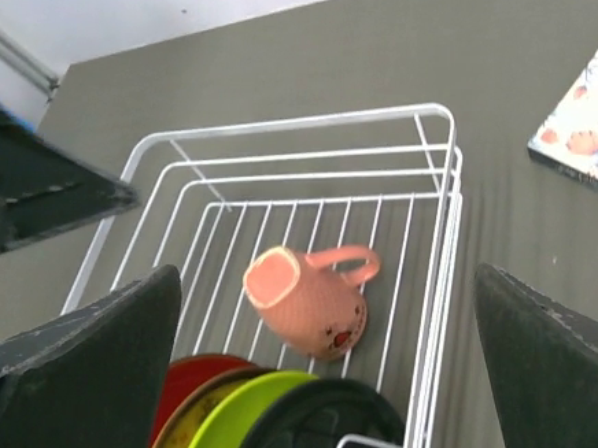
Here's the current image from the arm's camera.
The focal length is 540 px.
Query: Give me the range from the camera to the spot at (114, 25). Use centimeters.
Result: 82.0 cm
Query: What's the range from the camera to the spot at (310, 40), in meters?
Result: 0.660 m
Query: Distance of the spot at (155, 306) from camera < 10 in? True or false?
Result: True
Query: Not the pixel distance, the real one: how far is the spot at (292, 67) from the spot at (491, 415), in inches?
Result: 17.8 in
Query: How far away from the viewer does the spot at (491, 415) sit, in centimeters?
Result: 37.1 cm
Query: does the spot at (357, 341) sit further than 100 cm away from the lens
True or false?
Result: False
